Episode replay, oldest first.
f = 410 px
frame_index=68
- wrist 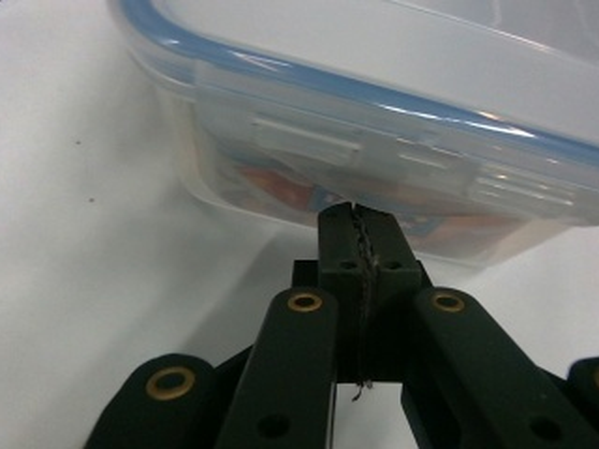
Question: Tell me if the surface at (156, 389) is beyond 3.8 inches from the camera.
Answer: no

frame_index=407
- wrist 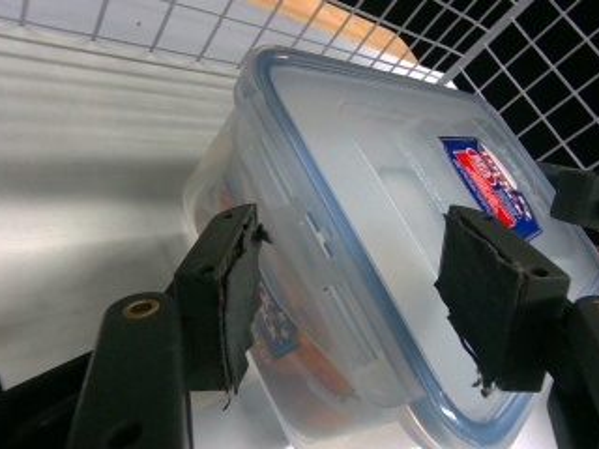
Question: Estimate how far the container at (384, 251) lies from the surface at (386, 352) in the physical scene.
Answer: They're about 0.9 inches apart.

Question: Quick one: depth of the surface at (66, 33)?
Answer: Estimated at 6.7 inches.

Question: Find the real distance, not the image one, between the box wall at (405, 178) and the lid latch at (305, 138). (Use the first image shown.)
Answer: 0.9 inches or so.

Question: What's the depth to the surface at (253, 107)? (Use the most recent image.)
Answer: Depth: 3.7 inches.

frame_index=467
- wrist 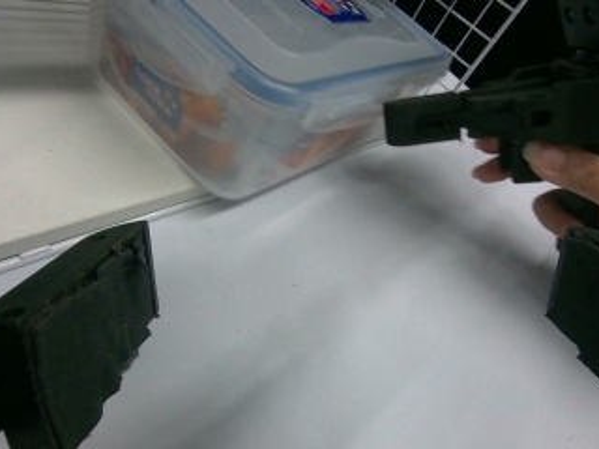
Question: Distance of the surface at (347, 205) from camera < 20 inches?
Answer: yes

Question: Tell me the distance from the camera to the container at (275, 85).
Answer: Maybe 5.9 inches.

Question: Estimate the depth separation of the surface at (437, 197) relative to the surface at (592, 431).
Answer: 3.5 inches.

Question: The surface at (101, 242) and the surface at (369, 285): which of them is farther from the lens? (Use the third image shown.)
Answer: The surface at (369, 285) sits farther back.

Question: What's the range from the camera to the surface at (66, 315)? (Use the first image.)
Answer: Around 4.2 inches.

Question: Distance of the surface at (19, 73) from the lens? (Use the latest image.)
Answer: The surface at (19, 73) sits about 7.3 inches away.

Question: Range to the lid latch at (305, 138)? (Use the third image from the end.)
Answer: Close to 3.1 inches.

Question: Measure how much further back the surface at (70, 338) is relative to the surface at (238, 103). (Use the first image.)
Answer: Close to 1.3 inches.

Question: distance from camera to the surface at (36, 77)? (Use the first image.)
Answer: 5.4 inches or so.

